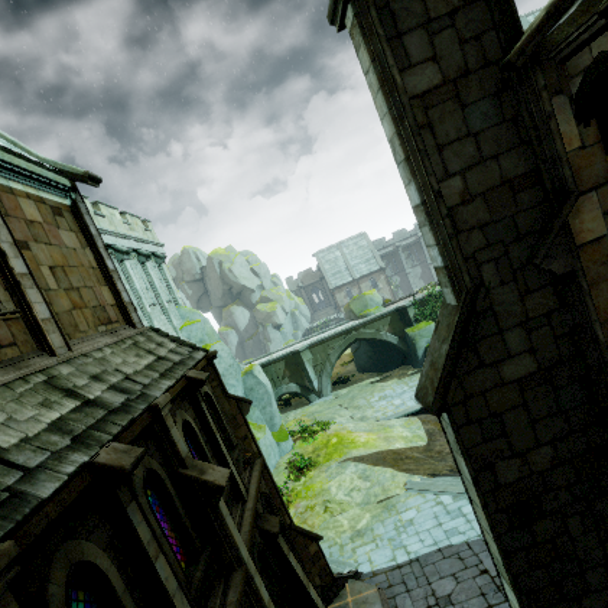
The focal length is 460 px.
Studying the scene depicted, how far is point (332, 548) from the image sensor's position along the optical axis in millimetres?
17466

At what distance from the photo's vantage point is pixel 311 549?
1412cm

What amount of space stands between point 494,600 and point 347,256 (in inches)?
2431

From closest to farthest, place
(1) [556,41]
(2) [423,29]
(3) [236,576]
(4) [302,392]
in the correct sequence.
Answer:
(1) [556,41] < (2) [423,29] < (3) [236,576] < (4) [302,392]

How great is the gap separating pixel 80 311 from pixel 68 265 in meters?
1.20

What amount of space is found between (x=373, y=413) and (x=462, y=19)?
2607cm

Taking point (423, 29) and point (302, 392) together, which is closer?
point (423, 29)

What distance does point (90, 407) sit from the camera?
6865 millimetres

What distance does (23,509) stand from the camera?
417 cm

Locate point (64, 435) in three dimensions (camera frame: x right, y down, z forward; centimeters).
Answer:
(-310, 172, 577)

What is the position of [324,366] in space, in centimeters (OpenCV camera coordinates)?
(168, 533, 3785)

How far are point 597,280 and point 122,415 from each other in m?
7.70

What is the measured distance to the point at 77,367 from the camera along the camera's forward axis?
8.04m

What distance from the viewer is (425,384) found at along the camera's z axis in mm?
8102

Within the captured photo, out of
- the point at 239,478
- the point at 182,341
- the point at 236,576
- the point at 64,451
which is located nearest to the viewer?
the point at 64,451

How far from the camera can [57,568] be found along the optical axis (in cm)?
442

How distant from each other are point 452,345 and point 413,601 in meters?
10.3

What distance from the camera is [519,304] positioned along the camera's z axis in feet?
24.5

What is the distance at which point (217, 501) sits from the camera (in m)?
8.10

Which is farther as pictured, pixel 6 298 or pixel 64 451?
pixel 6 298

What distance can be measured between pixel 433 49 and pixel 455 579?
1401cm

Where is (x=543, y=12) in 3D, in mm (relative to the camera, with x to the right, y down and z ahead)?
(3381, -4048, 7089)
